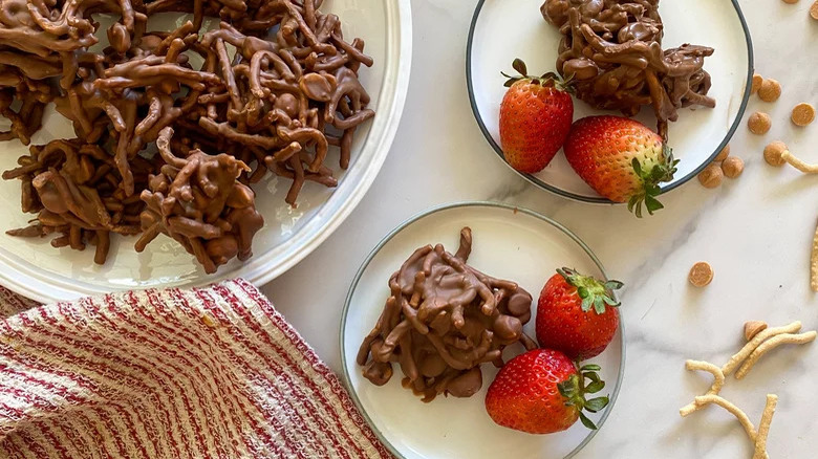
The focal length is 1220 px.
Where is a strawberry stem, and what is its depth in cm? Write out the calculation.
Position in the image: (537, 80)
Edges: (501, 71), (573, 86)
Apparent size = sqrt((573 - 501)^2 + (86 - 71)^2) = 74 px
Real size ≈ 3.5 cm
Depth = focal length * real size / apparent size = 1220 * 3.5 / 74 = 57.7 cm
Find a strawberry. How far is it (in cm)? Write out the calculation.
Position in the image: (543, 393)
Edges: (486, 397), (604, 386)
Apparent size = sqrt((604 - 486)^2 + (397 - 386)^2) = 119 px
Real size ≈ 5.8 cm
Depth = focal length * real size / apparent size = 1220 * 5.8 / 119 = 59.5 cm
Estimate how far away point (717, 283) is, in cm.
64.7
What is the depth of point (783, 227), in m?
0.648
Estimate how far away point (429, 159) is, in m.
0.640
